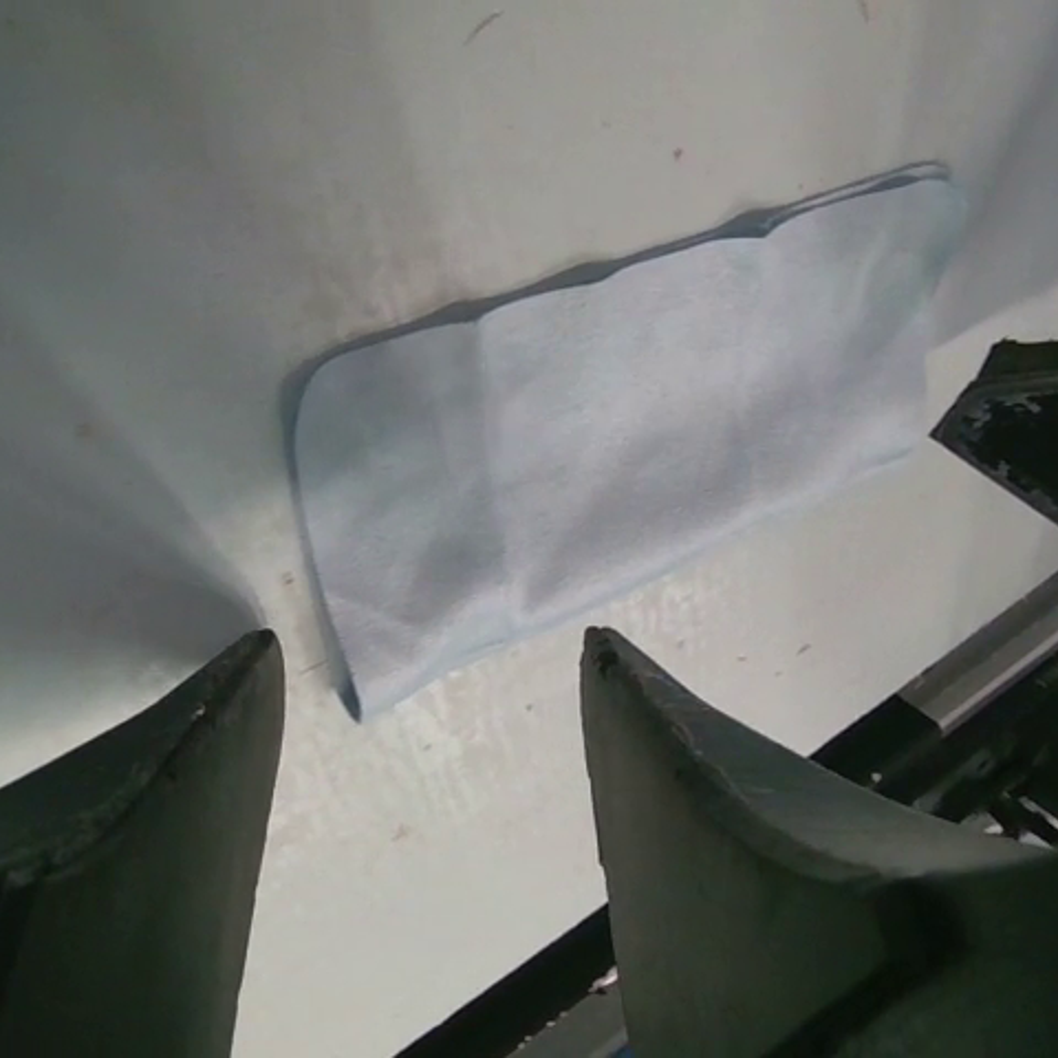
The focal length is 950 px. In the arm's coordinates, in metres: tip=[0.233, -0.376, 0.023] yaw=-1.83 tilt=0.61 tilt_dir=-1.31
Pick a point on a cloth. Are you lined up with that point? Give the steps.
Cloth: at (545, 441)
Going straight down, the gripper lands at: (384, 599)
Error right in the image ~ 0.030 m
Error up in the image ~ 0.022 m
Image right, in the arm's axes = (cos(yaw), sin(yaw)) = (cos(-1.83), sin(-1.83)) = (-0.256, -0.967)
Image up, in the arm's axes = (-sin(yaw), cos(yaw)) = (0.967, -0.256)
Move = error right * image right + error up * image up = 0.030 * (-0.256, -0.967) + 0.022 * (0.967, -0.256) = (0.014, -0.035) m
New position = tip + move = (0.233, -0.376) + (0.014, -0.035) = (0.247, -0.411) m
Length of the move = sqrt(0.014**2 + (-0.035)**2) = 0.038 m
Lined up (within 0.02 m)? 0.038 >= 0.02, so no
